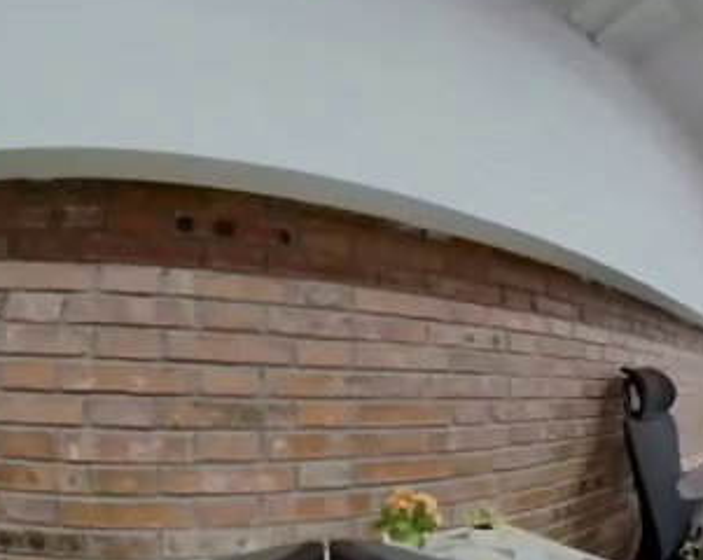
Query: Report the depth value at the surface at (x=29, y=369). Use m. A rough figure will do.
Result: 0.44 metres.
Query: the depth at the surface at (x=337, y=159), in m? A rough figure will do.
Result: 0.63 metres.
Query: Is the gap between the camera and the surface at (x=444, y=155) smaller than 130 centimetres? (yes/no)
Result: Yes.
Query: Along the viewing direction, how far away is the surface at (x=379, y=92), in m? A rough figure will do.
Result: 0.73 metres.
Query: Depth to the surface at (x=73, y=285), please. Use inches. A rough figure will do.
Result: 20 inches.
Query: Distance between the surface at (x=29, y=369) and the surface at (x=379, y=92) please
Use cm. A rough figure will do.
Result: 85 centimetres.
